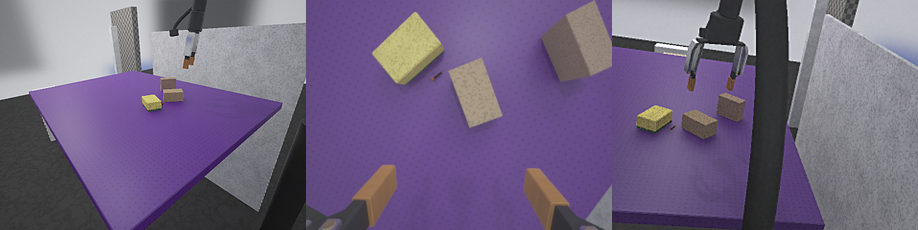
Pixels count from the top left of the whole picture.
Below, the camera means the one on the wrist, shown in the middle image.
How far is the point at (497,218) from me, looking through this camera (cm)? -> 28.4 centimetres.
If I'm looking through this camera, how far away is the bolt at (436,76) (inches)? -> 10.2 inches.
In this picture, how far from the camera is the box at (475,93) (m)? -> 0.219 metres.
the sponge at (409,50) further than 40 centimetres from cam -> Nope.
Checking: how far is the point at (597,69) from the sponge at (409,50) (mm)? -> 247 millimetres.
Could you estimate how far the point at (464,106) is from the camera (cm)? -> 22.2 centimetres.
